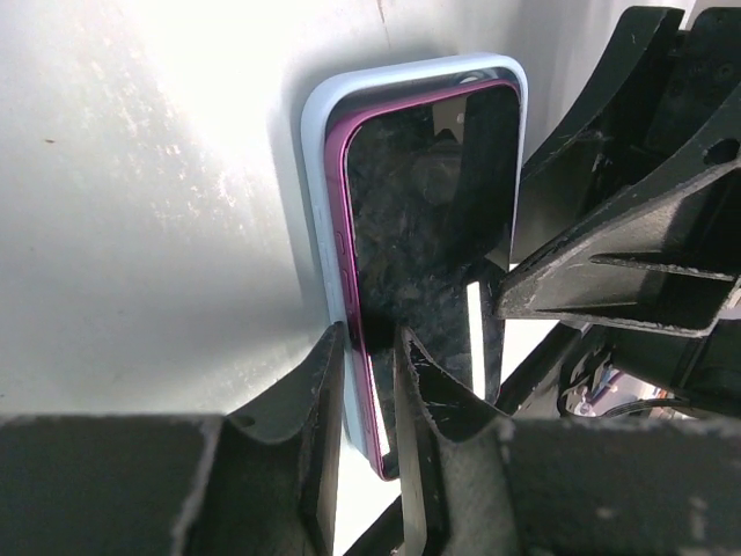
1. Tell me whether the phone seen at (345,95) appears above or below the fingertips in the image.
In the image, the phone seen at (345,95) is above the fingertips.
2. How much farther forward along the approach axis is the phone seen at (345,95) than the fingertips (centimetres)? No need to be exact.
3 cm ahead.
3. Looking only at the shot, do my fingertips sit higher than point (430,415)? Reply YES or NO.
YES.
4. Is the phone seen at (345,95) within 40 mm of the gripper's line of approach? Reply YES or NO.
NO
